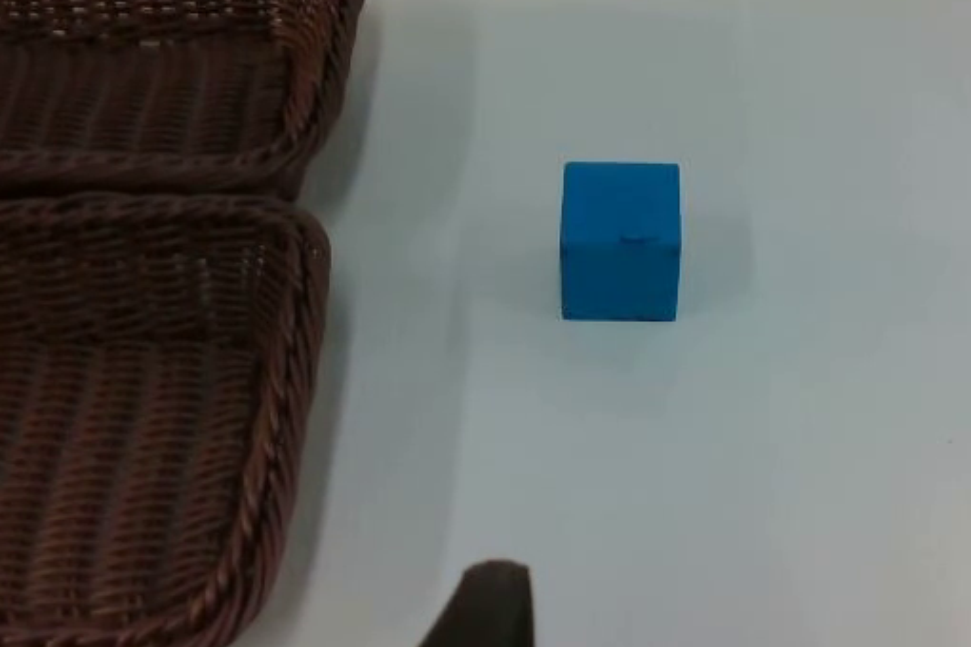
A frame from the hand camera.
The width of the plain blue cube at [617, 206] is 4.8 cm.
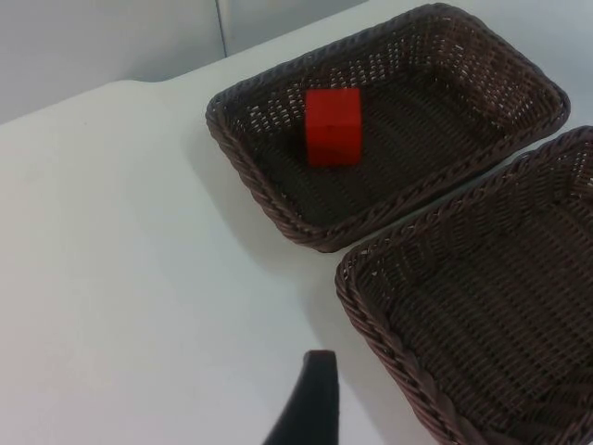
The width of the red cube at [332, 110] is 4.7 cm.
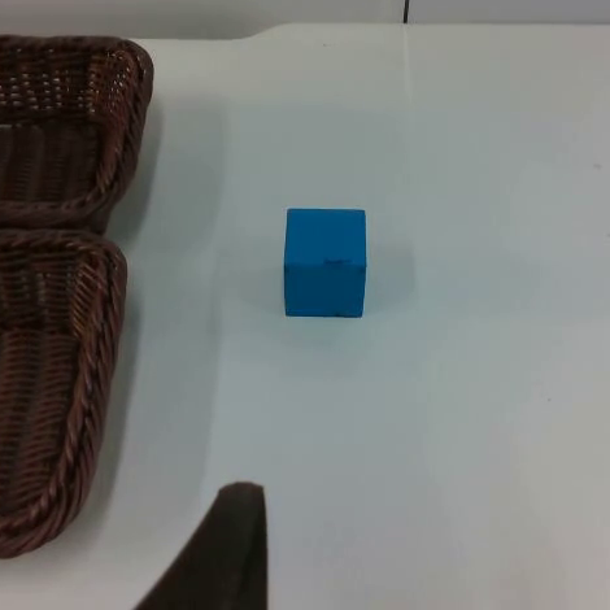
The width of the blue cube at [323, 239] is 4.8 cm.
